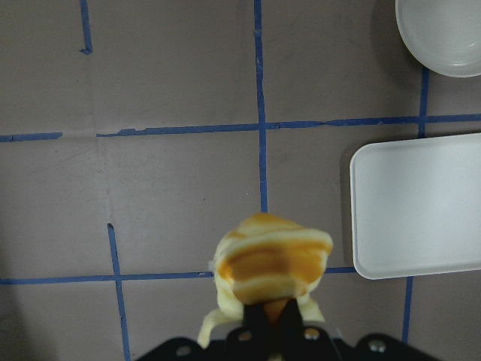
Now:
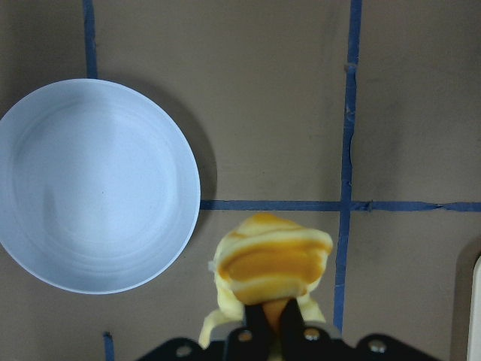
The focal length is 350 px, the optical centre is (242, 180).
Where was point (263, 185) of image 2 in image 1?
[206, 115]
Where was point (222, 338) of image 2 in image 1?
on the gripper
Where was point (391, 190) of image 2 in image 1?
[291, 114]
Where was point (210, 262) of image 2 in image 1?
[175, 171]
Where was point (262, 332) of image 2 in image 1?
on the gripper
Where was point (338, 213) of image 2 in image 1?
[257, 131]
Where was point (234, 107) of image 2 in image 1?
[183, 63]
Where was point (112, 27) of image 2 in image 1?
[99, 13]
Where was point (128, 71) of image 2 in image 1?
[112, 42]
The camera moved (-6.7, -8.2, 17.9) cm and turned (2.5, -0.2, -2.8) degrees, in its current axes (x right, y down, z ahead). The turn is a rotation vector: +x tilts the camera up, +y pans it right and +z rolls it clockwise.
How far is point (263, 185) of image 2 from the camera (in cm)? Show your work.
Match in image 1: (206, 115)
Lens distortion: small
With the camera's turn undone = (206, 115) rotated by (-2.5, 0.2, 2.8) degrees = (210, 129)
Parallax in y = 129 - 185 = -56 px
Pixels from centre = 129 - 180 = -51 px
Depth = (focal length * move down - pixels from centre * move ahead) / parallax = (350 * (-8.2) - (-51) * 17.9) / (-56) = (-2870 - (-912.9)) / (-56) = -1957.1 / (-56) = 34.9 cm
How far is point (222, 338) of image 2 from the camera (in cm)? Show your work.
Match in image 1: it moves with the camera, so can't triangulate
Estimated depth ~ 11.9 cm
